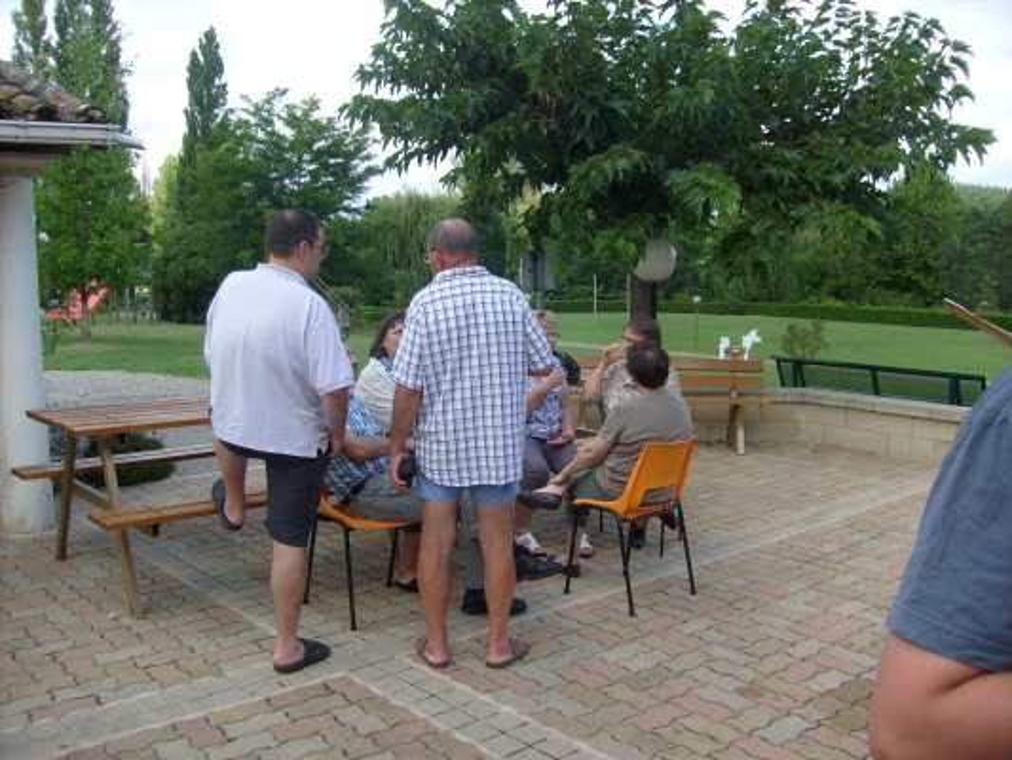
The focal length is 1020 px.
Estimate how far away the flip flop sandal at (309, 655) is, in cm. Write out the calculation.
Opposite edges: (273, 669), (329, 646)
True size ≈ 23.3 cm
Apparent size = √((329 - 273)² + (669 - 646)²) = 61 px
Distance = focal length · true size / apparent size = 1020 · 23.3 / 61 = 389.6 cm
